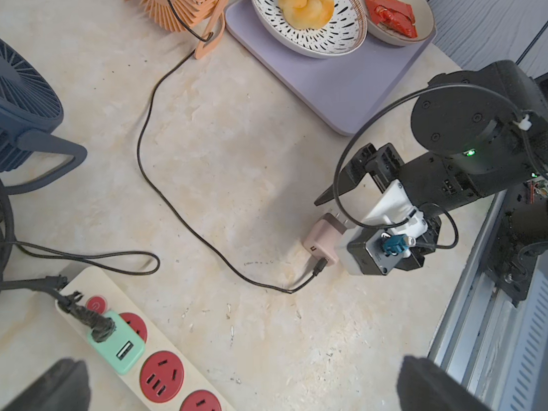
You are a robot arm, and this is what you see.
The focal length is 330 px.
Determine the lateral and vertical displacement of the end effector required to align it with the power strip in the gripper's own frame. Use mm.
left 58 millimeters and down 181 millimeters
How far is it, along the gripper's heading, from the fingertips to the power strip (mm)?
117 millimeters
